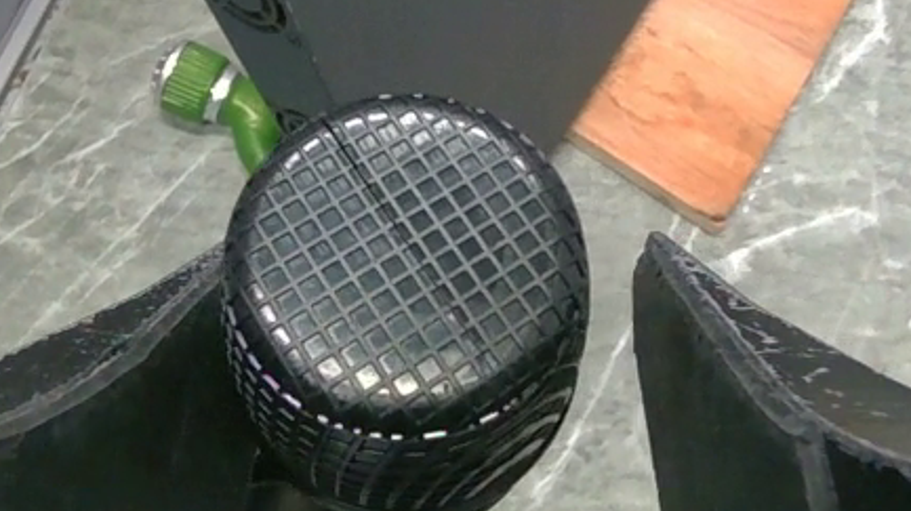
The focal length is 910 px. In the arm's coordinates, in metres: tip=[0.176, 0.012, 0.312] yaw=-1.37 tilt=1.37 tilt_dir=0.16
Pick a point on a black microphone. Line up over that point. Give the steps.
Black microphone: pixel (407, 261)
Where the gripper would land: (459, 246)
Error right in the picture ≈ -0.011 m
Error up in the picture ≈ -0.016 m
Picture right, in the arm's axes = (cos(yaw), sin(yaw)) = (cos(-1.37), sin(-1.37)) = (0.199, -0.980)
Picture up, in the arm's axes = (-sin(yaw), cos(yaw)) = (0.980, 0.199)
Move = error right × picture right + error up × picture up = -0.011 × (0.199, -0.980) + (-0.016) × (0.980, 0.199) = (-0.018, 0.008) m
New position = tip + move = (0.176, 0.012) + (-0.018, 0.008) = (0.158, 0.020) m
Distance to move = √((-0.018)² + 0.008²) = 0.01970 m
Already lined up (within 0.02 m)? 0.01970 < 0.02, so yes
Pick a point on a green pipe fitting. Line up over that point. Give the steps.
Green pipe fitting: pixel (203, 89)
Where the gripper would land: (459, 246)
Error right in the picture ≈ -0.097 m
Error up in the picture ≈ 0.177 m
Picture right, in the arm's axes = (cos(yaw), sin(yaw)) = (cos(-1.37), sin(-1.37)) = (0.199, -0.980)
Picture up, in the arm's axes = (-sin(yaw), cos(yaw)) = (0.980, 0.199)
Move = error right × picture right + error up × picture up = -0.097 × (0.199, -0.980) + 0.177 × (0.980, 0.199) = (0.154, 0.130) m
New position = tip + move = (0.176, 0.012) + (0.154, 0.130) = (0.330, 0.142) m
Distance to move = √(0.154² + 0.130²) = 0.202 m
Already lined up (within 0.02 m)? 0.202 ≥ 0.02, so no
